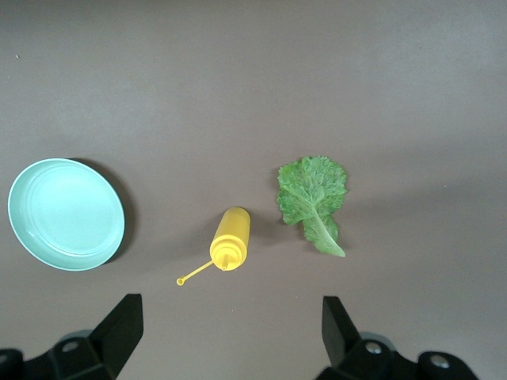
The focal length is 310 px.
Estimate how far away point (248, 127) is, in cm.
49.0
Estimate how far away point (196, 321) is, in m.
0.576
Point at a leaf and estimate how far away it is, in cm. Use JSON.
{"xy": [312, 191], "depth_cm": 49.0}
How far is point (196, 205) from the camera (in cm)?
52.4
